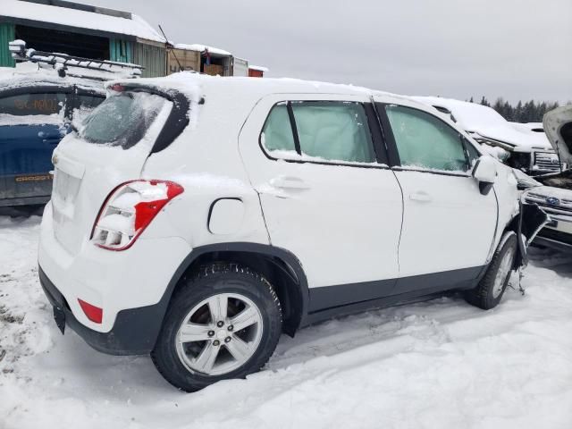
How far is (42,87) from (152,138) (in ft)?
12.6

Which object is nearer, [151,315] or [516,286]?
[151,315]

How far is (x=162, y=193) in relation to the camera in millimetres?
2133

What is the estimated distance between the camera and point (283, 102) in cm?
263

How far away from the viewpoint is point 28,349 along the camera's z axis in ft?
9.03

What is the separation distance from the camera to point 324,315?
2881mm

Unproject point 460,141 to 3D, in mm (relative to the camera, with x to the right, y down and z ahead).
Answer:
(1395, -582, 3512)

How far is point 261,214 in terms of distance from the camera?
241 cm

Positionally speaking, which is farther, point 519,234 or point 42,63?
point 42,63

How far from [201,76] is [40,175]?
350 centimetres

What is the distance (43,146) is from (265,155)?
150 inches

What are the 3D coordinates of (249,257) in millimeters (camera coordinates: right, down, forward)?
(-212, 253, 2572)

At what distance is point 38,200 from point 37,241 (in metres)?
0.75

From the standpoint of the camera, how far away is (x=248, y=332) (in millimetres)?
2621

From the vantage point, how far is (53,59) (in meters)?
5.54

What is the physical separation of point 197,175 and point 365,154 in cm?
120

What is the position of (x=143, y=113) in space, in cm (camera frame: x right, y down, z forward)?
(-77, -55, 239)

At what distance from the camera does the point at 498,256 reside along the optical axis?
383cm

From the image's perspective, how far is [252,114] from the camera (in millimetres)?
2488

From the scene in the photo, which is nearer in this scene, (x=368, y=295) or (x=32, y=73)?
(x=368, y=295)

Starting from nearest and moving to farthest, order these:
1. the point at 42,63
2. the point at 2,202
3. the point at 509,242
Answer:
the point at 509,242 < the point at 2,202 < the point at 42,63

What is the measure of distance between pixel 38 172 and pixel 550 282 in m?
5.90

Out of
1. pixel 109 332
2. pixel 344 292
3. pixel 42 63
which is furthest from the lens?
pixel 42 63
